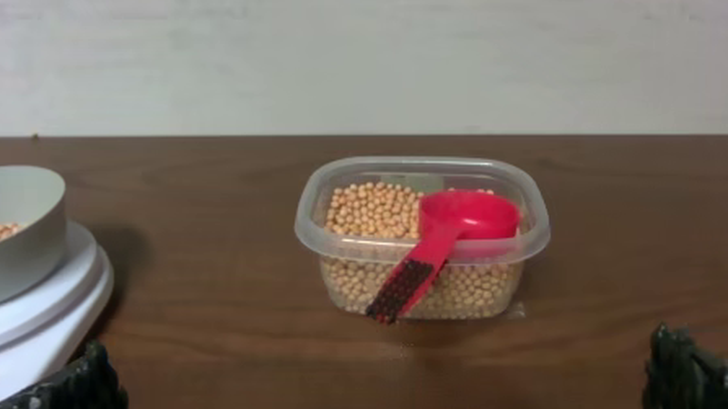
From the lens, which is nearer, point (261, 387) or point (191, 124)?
point (261, 387)

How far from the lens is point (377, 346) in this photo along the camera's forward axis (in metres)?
0.333

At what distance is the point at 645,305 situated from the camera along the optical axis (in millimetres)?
351

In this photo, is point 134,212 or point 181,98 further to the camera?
point 181,98

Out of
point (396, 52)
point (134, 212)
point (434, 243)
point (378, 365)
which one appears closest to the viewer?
point (434, 243)

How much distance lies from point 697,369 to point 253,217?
0.418 metres

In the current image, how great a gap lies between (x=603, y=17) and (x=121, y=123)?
0.560 m

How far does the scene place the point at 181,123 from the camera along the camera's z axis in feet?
2.065

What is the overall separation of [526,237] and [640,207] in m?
0.216

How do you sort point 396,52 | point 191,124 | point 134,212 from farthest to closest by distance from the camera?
point 191,124
point 396,52
point 134,212

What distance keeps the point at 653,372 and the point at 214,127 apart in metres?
0.598

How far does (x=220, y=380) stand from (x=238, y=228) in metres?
0.164

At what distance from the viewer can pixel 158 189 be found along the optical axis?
0.521m

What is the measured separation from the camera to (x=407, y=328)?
0.346 m

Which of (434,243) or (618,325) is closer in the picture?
(434,243)

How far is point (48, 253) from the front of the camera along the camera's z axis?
0.329 meters

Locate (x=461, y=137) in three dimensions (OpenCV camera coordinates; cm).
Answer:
(11.4, -7.8, 61.6)

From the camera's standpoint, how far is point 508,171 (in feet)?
1.235

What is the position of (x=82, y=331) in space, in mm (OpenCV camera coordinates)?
(-176, 79, 331)

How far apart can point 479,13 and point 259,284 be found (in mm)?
371

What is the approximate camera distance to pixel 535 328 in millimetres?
339

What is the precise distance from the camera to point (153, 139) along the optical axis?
0.632 metres

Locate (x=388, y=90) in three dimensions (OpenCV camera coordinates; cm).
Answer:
(2.8, -13.0, 60.5)
